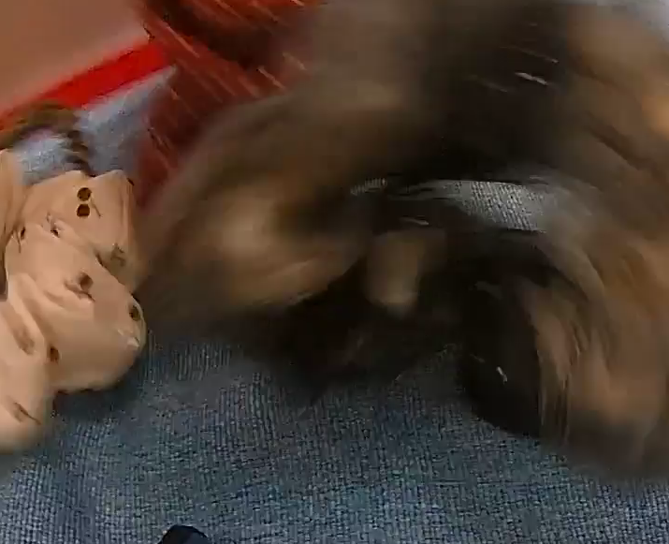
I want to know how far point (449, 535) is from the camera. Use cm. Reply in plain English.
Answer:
It's 9.9 cm away.
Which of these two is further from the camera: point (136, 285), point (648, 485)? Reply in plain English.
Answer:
Point (136, 285) is more distant.
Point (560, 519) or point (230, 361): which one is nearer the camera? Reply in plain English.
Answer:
The nearer one is point (560, 519).
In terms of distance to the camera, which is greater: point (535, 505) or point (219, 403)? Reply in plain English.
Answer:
Point (219, 403), by depth.
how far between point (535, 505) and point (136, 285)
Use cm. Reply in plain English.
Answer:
It comes to 10.5 cm.
